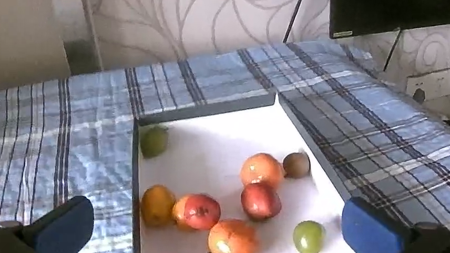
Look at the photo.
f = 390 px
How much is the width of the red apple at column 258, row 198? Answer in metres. 0.031
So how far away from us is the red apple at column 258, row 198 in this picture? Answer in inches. 12.6
